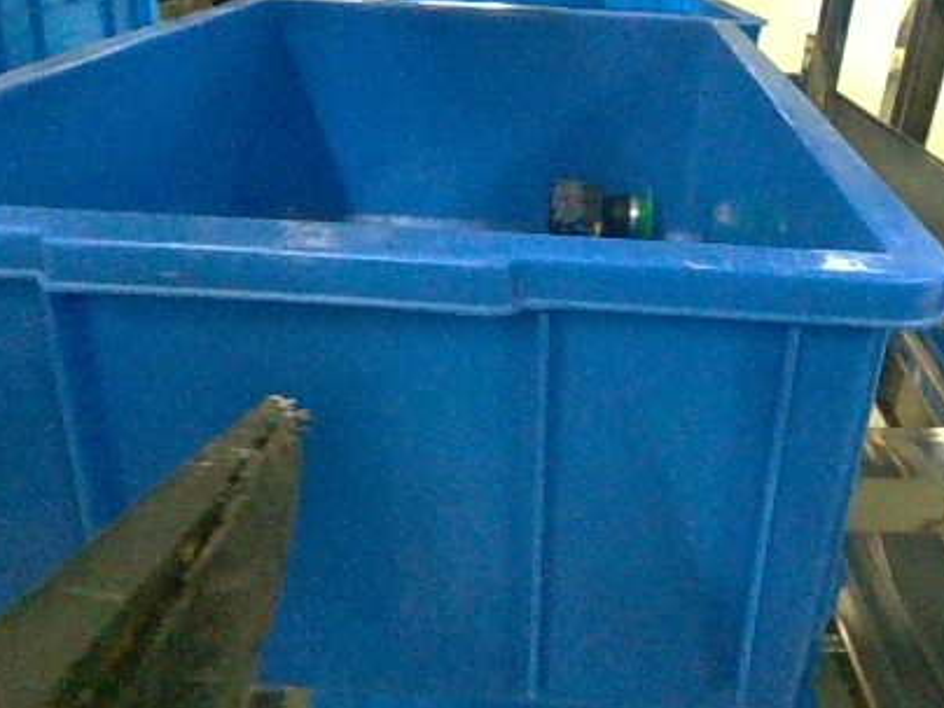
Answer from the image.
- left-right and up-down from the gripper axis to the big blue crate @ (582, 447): 0.6 centimeters left / 12.0 centimeters down
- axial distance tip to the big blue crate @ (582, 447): 12.2 centimeters
